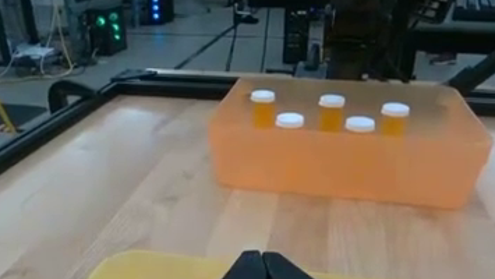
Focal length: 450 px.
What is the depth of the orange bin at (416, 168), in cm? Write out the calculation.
True span ≈ 24.2 cm
Edge pixels: (209, 124), (489, 151)
Span in the image = √((489 - 209)² + (151 - 124)²) = 281 px
Distance = focal length × true span / span in the image = 450 × 24.2 / 281 = 38.8 cm
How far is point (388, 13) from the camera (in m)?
0.458
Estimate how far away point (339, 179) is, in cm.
41.5
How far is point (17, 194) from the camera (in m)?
0.441
